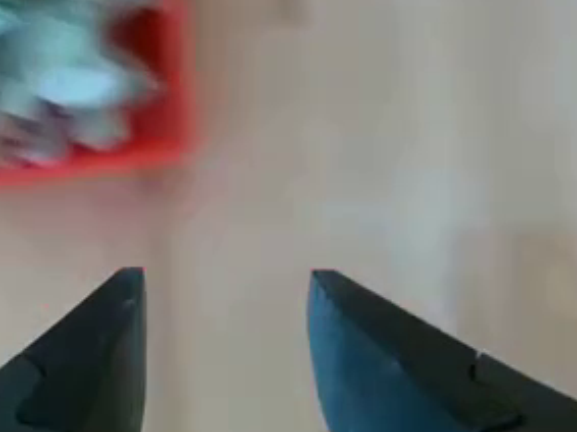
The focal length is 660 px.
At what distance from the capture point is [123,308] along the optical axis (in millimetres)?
87

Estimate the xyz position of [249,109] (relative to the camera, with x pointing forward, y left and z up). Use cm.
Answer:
(24.7, 1.5, 4.0)

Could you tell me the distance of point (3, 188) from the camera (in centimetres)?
24.8

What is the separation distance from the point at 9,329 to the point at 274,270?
0.105 meters

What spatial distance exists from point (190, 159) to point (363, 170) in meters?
0.063

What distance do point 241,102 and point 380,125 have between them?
0.051 m

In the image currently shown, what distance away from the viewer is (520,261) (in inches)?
9.32

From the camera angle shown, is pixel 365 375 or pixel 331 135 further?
pixel 331 135

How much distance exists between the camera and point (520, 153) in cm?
24.0

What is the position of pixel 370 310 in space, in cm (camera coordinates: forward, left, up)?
(9.3, -1.0, -1.3)

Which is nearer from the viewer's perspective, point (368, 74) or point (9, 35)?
point (9, 35)

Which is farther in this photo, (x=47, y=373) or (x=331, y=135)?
(x=331, y=135)

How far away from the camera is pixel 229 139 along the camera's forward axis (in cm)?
24.6

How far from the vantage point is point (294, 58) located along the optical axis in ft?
0.813

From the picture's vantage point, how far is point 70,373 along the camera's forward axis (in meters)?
0.067

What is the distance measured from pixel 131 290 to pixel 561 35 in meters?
0.202

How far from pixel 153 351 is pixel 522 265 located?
130mm

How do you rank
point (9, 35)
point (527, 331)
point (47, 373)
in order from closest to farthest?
point (47, 373) → point (9, 35) → point (527, 331)

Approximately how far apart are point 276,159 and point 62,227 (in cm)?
8.6

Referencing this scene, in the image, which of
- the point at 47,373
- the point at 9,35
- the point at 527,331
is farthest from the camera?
the point at 527,331

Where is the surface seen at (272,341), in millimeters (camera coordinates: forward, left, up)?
(238, 7, -44)

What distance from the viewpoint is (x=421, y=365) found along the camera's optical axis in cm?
7.6

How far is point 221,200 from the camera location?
0.800 feet
